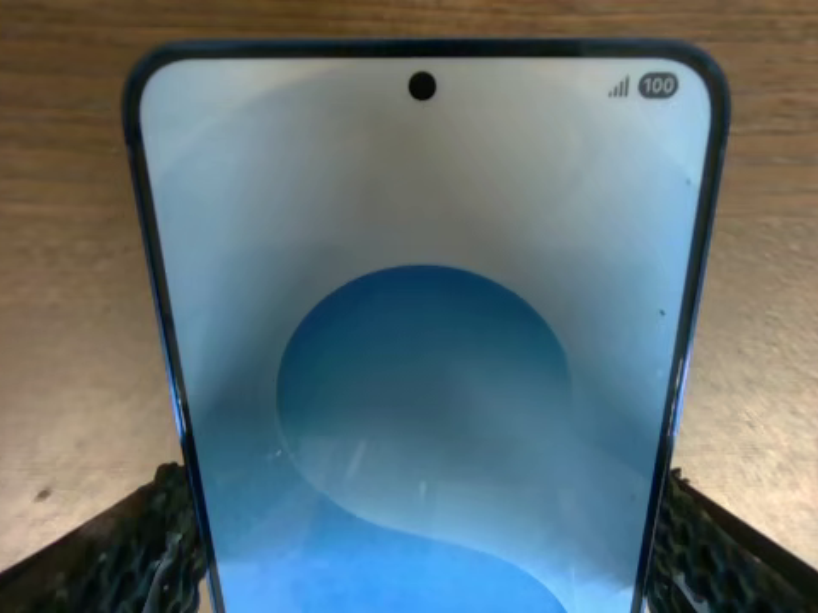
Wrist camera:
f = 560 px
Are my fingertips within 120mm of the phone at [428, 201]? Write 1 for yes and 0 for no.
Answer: 1
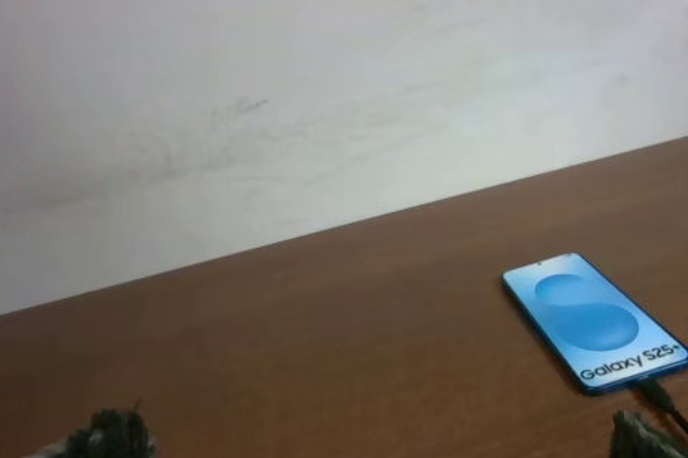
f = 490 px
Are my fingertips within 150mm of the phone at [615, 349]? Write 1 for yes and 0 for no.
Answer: 0
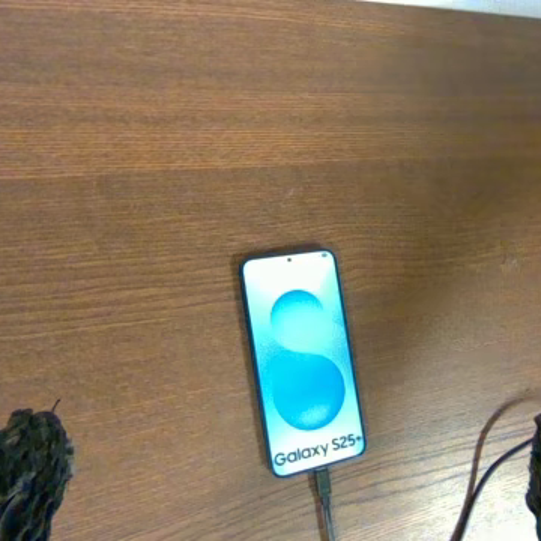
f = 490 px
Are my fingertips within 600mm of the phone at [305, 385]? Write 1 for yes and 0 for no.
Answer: 1
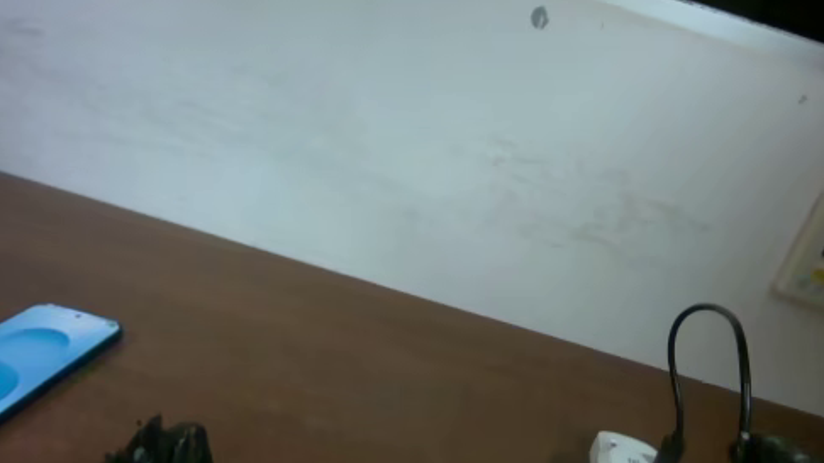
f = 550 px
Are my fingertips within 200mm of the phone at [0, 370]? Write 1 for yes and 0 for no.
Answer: 0
